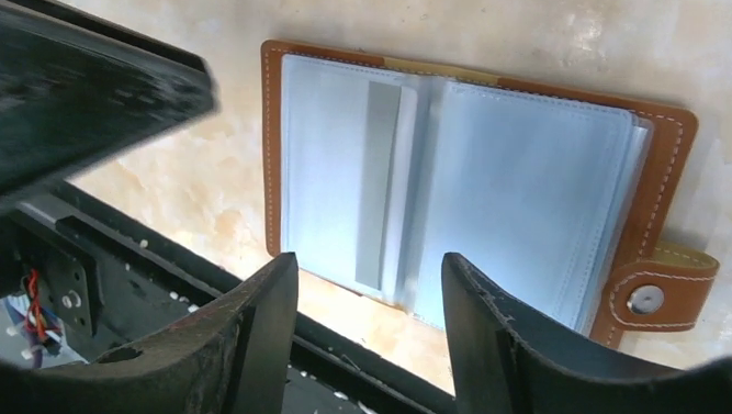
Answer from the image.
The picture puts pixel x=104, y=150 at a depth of 135 mm.
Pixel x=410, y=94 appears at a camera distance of 166 mm.
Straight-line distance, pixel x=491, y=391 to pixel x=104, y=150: 118 mm.
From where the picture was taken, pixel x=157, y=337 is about 85 mm away.
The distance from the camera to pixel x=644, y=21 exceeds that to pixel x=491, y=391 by 40 mm.
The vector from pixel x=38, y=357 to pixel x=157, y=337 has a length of 430 mm.
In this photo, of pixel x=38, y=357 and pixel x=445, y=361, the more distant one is pixel x=38, y=357.
